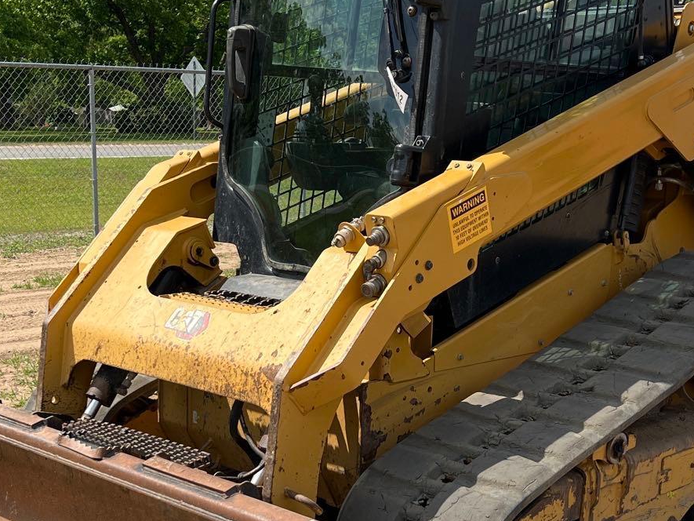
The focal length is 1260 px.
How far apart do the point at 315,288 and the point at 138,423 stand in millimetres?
1353

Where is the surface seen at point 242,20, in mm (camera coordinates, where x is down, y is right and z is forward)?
(-961, -423, 5137)

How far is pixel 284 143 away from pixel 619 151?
1275 millimetres

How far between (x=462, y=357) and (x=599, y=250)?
3.13 ft

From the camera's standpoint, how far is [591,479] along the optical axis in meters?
4.31

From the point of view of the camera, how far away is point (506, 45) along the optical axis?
4635 millimetres

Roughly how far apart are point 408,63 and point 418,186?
453 mm

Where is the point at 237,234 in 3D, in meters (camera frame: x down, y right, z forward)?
(-0.10, -0.44, 5.03)

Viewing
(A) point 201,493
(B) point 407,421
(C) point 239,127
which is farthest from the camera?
(C) point 239,127

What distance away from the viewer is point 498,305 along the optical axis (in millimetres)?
4743

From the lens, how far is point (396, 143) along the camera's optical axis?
14.8 ft

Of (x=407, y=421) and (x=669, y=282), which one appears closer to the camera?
(x=407, y=421)

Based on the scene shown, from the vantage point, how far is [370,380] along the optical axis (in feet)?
13.8

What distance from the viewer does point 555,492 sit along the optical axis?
13.6 ft

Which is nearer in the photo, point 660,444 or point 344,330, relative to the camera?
point 344,330

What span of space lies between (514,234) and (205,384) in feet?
4.41

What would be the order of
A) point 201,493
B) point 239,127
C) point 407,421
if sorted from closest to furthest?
point 201,493
point 407,421
point 239,127

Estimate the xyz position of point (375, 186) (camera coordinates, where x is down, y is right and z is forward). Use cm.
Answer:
(-26, 10, 459)

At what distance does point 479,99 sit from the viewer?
458 cm

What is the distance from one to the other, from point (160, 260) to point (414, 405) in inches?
49.1

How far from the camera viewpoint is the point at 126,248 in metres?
5.09

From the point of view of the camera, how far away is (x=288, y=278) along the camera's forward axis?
4.76m
